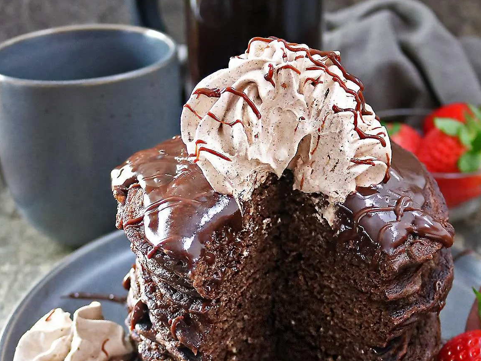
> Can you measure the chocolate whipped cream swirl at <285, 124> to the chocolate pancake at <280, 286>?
0.077 meters
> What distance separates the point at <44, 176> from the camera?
0.531 meters
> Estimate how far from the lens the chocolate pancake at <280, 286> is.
0.477 meters
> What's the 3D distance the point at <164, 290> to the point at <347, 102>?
0.095 meters
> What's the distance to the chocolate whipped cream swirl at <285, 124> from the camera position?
0.430 meters
